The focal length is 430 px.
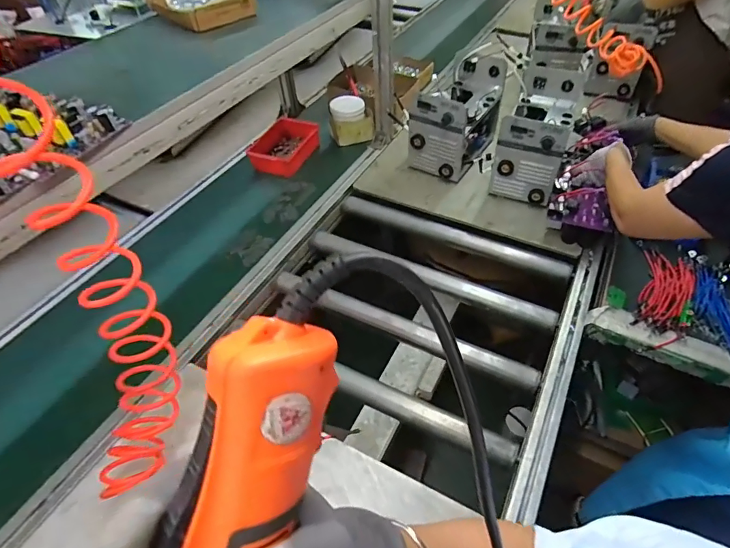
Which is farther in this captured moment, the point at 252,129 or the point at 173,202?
the point at 252,129

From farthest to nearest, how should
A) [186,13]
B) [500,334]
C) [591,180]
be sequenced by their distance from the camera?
[500,334]
[591,180]
[186,13]

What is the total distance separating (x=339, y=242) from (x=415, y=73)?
83.5 centimetres

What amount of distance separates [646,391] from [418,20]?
177.1cm

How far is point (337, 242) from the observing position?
102.1 cm

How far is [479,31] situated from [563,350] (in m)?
1.551

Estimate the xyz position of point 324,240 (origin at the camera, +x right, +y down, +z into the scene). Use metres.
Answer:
(-0.094, -0.079, 1.022)

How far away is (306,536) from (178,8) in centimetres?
93.9

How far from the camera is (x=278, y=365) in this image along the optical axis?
0.537ft

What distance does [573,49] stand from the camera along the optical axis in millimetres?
1302

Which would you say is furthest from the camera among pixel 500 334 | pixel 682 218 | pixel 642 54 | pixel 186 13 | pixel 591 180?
pixel 500 334

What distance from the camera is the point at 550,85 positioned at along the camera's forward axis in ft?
3.589

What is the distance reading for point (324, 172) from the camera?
3.911ft

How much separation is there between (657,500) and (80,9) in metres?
1.636

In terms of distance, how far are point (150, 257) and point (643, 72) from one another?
5.043ft

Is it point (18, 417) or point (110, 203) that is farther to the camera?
point (110, 203)

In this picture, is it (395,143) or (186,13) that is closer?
(186,13)

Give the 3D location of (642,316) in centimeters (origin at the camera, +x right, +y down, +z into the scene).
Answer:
(52.4, 8.1, 77.3)

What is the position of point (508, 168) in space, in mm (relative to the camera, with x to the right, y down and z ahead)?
(345, -253, 1008)

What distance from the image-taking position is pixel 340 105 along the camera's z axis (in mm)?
1220

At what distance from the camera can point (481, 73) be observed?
116.0 centimetres

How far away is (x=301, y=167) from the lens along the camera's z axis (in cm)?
121.8

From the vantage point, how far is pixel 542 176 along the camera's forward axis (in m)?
0.976
